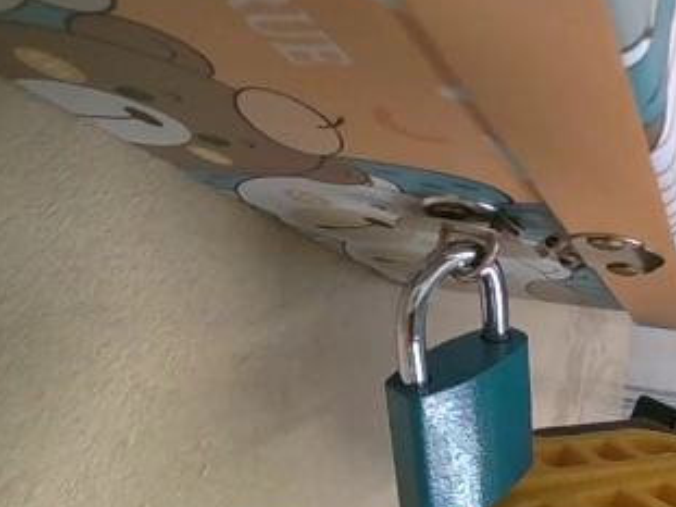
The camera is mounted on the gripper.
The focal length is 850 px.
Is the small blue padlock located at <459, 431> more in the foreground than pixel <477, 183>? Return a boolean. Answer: false
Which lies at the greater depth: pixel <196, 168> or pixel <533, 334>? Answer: pixel <533, 334>
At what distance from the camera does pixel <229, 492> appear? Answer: 152 millimetres
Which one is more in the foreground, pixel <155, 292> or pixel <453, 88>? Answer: pixel <453, 88>
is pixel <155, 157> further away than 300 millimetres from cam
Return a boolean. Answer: false
